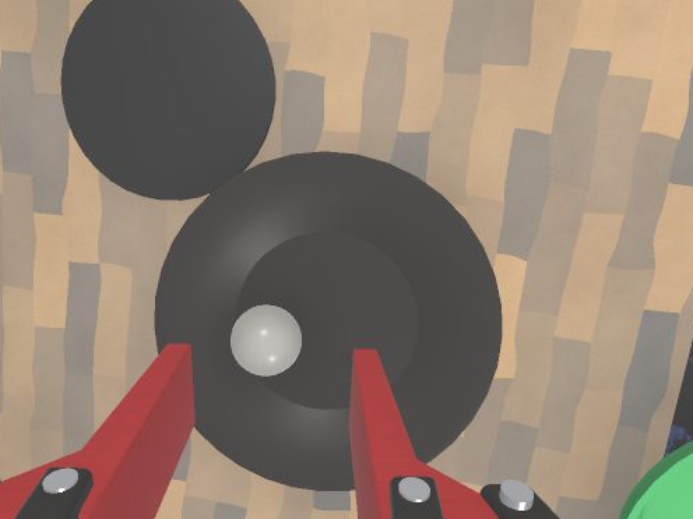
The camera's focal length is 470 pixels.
sideways alignment to the ball: Left: 0.8 centimeters.
move to the coaster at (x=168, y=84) in tool frame: Left: 5.1 centimeters, up: 8.2 centimeters, forward: 10.7 centimeters.
pre-approach end effector alignment for the point at (x=478, y=155): Right: 7.8 centimeters, up: 5.4 centimeters.
the plate located at (x=344, y=295) left or right of hand: Right.
